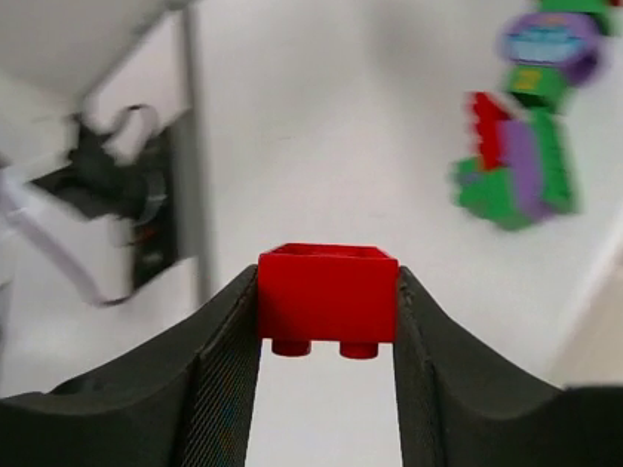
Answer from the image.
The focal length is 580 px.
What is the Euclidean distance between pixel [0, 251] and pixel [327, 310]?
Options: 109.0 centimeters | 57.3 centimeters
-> 109.0 centimeters
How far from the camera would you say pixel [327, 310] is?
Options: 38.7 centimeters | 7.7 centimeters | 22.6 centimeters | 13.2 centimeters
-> 13.2 centimeters
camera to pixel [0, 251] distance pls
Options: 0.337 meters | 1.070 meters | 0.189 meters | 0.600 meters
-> 1.070 meters
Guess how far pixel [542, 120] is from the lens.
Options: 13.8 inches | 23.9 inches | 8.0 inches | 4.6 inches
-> 13.8 inches
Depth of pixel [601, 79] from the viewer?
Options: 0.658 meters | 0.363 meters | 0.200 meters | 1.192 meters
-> 0.363 meters
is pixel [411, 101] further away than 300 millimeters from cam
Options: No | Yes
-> Yes
